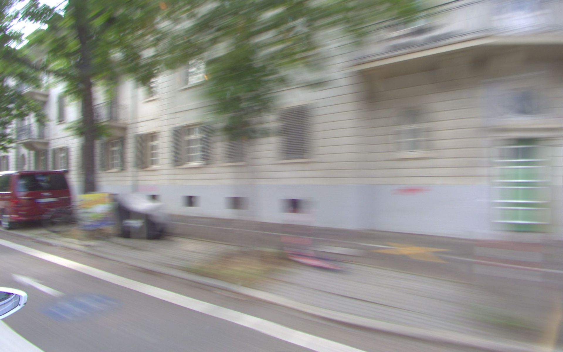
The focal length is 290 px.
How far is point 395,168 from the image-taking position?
8.18 meters

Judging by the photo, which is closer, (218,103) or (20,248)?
(218,103)

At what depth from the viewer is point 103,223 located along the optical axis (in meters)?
7.69

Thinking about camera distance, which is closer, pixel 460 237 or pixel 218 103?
pixel 218 103

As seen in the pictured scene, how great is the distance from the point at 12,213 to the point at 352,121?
11.4 metres

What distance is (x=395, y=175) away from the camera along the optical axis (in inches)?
322

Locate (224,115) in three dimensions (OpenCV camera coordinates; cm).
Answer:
(-99, -110, 500)

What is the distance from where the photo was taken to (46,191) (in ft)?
31.3

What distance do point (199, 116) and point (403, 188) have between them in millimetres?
8476

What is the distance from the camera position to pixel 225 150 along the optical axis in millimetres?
11242

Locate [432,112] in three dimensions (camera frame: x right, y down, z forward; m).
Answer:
(4.00, -1.77, 7.67)

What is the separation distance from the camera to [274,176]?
10085 mm

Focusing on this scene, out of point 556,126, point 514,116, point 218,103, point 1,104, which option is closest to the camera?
point 514,116

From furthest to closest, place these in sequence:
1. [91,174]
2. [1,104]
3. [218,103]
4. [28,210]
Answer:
[1,104] > [28,210] > [91,174] > [218,103]

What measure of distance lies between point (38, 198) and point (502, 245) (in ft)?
45.7

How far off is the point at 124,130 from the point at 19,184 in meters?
6.34

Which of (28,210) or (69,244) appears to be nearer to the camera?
(69,244)

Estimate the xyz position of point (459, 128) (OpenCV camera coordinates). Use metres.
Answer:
(4.54, -1.29, 7.35)

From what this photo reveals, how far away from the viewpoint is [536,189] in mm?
7326

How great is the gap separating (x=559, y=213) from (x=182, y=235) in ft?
31.7

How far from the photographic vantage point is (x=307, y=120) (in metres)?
9.56

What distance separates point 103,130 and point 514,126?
10.1 meters

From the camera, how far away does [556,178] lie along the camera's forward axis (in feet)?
23.3
